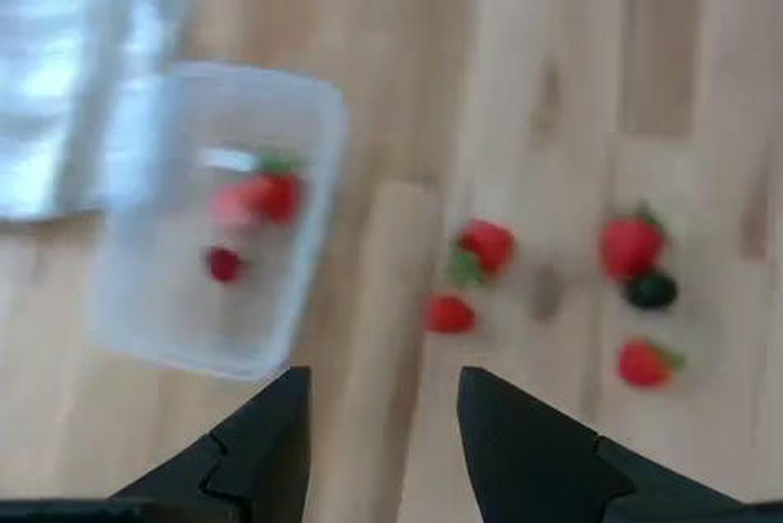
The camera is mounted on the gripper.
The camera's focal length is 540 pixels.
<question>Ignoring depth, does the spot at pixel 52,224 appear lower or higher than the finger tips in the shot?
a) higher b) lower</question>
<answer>a)</answer>
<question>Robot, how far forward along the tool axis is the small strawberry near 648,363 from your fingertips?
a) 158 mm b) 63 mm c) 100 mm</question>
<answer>a)</answer>
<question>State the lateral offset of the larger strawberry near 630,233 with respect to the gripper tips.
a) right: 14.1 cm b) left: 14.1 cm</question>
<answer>a)</answer>
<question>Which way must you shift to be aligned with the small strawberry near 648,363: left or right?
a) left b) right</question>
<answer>b)</answer>
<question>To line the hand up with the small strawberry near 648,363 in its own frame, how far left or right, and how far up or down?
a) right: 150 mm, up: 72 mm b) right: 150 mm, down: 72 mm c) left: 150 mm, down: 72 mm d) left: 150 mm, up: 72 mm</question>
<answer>b)</answer>
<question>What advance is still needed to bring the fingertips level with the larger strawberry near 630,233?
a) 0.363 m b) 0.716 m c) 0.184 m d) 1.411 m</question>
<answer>c)</answer>
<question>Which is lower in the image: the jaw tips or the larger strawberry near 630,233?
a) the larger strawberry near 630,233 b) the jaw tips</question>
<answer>b)</answer>
